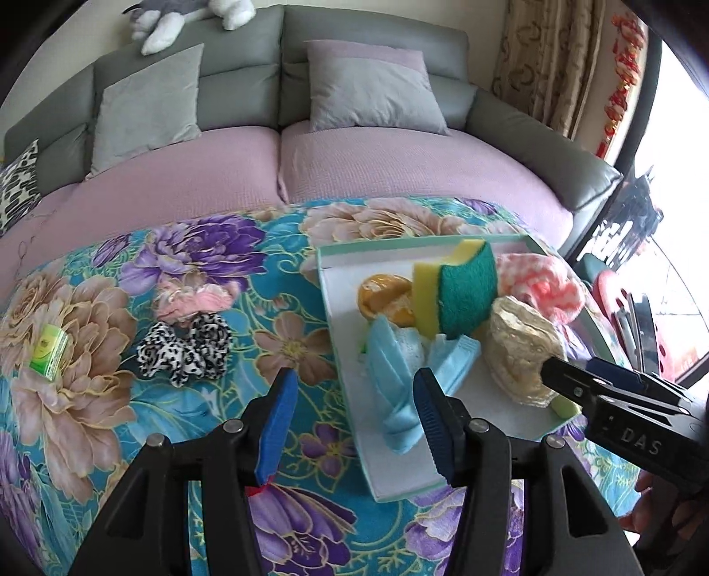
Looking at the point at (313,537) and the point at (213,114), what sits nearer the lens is the point at (313,537).
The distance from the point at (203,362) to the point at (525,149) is 40in.
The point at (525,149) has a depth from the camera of 26in.
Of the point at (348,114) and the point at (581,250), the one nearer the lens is the point at (348,114).
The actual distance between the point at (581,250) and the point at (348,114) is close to 42in.
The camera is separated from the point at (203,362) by 7in.
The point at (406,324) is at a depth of 8in.
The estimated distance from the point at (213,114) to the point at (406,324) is 35in.
